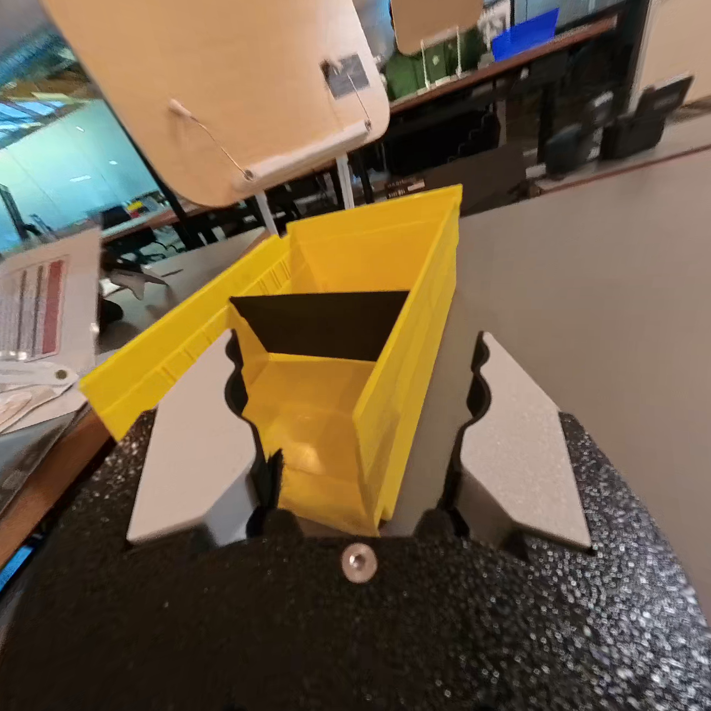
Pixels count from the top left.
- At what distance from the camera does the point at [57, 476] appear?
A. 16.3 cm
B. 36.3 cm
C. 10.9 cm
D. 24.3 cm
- D. 24.3 cm
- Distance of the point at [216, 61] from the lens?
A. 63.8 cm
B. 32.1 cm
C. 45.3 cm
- B. 32.1 cm
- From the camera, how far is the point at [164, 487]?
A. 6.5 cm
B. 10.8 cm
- A. 6.5 cm
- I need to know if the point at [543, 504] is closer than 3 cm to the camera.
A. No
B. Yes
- A. No
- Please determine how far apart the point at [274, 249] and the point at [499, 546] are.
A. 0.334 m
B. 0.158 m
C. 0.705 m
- A. 0.334 m
